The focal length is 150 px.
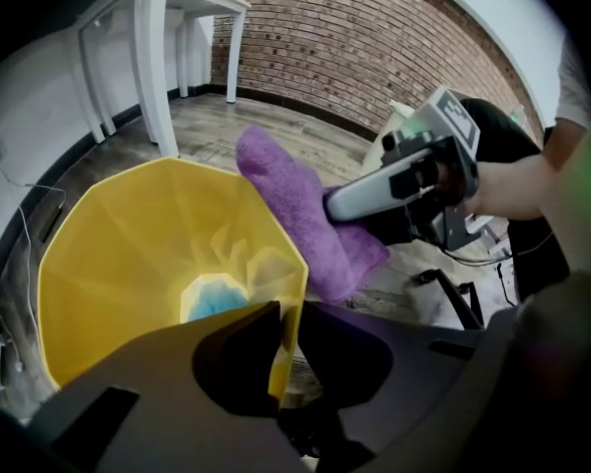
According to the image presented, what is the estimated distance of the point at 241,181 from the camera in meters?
0.125

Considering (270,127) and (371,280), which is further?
(270,127)

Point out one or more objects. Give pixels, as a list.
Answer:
- bin [116,268]
- brick wall [366,46]

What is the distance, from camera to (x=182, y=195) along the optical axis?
13.2 centimetres

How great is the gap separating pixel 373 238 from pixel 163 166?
20.8cm

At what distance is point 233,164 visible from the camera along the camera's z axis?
54.2cm

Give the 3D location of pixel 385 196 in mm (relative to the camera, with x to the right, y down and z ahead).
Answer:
(67, -29, 102)

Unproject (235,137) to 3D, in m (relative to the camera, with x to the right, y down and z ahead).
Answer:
(-0.297, -0.499, 0.644)

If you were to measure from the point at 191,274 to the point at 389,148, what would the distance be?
311 millimetres

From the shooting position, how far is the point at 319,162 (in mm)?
707

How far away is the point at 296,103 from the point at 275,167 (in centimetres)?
140.0

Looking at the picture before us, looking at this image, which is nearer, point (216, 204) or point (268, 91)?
point (216, 204)

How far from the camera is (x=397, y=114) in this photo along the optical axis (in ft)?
1.655

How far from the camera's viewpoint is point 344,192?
108mm

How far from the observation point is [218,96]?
93.5 cm

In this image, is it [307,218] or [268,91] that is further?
[268,91]

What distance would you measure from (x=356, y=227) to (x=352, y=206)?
0.84 inches

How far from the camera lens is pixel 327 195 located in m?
0.113
